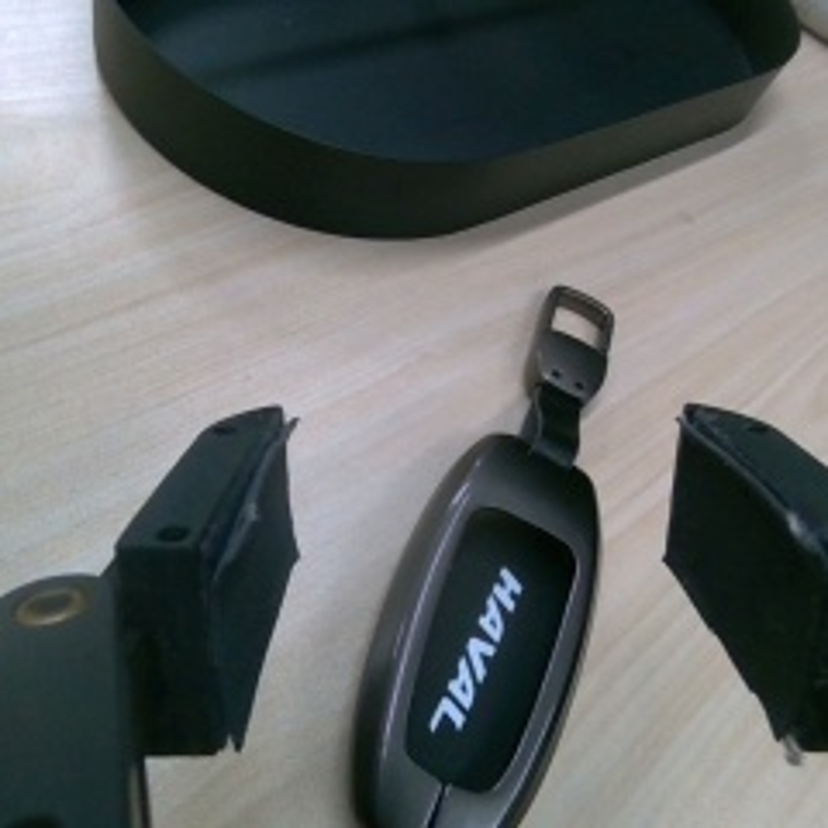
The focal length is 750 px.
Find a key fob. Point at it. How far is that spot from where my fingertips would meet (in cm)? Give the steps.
Where the fingertips would meet: at (474, 464), depth ≈ 11.4 cm
Key fob: at (488, 602), depth ≈ 14.8 cm
Ahead = object depth − fingertip depth = 14.8 − 11.4 = 3.4 cm
Right of the fingertips ≈ 0.6 cm
Down from the fingertips ≈ 3.0 cm
Distance = √(ahead² + right² + down²) = √(3.4² + 0.6² + 3.0²) = 4.6 cm
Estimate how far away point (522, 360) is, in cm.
20.8
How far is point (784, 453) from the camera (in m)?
0.088
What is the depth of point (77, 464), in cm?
15.6
